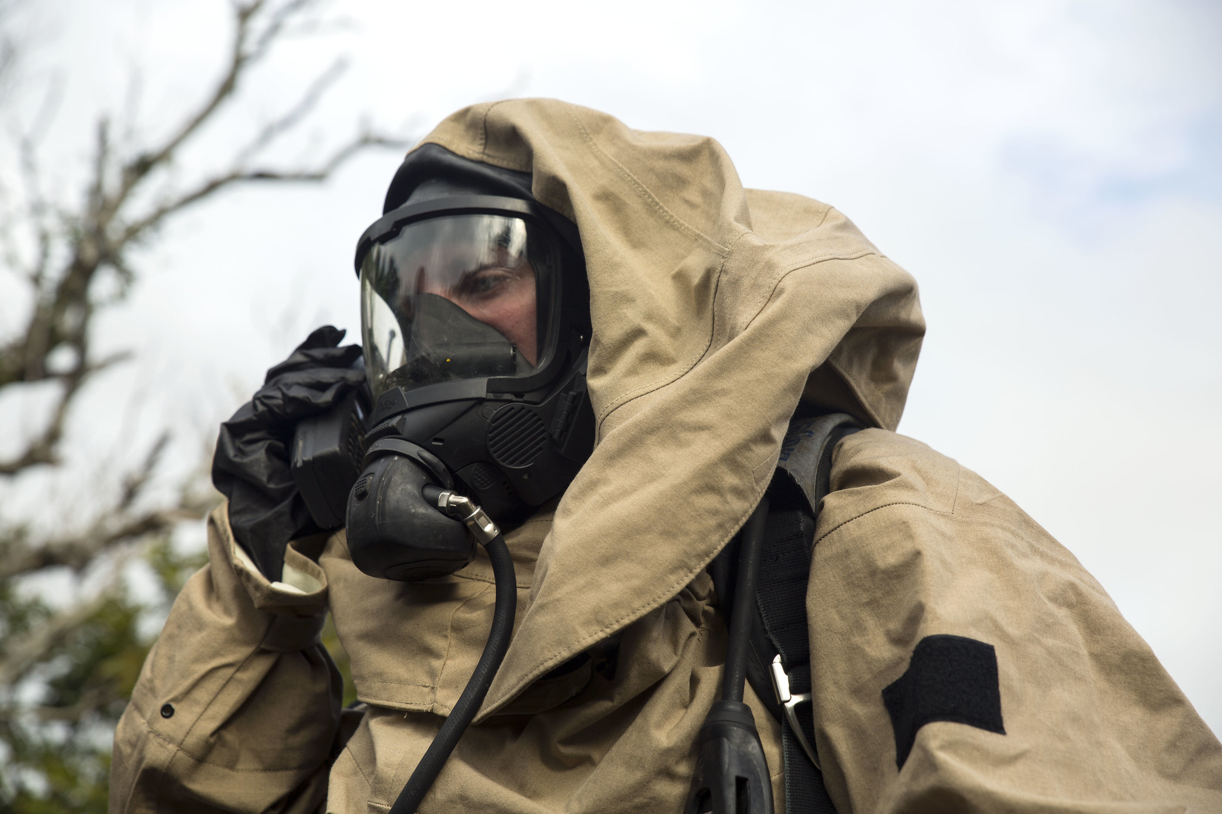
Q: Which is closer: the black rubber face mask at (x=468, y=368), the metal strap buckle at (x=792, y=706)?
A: metal strap buckle
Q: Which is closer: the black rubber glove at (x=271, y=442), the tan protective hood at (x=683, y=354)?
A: tan protective hood
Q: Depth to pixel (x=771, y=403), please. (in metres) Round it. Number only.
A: 0.64
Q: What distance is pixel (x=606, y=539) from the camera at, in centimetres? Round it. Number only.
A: 62
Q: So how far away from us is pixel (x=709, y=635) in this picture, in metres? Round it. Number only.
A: 0.70
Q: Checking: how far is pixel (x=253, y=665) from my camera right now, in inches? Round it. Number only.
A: 34
